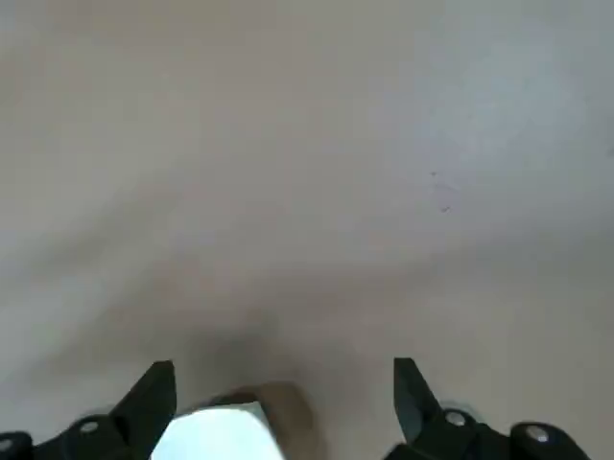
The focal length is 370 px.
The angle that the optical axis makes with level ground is 77 degrees.
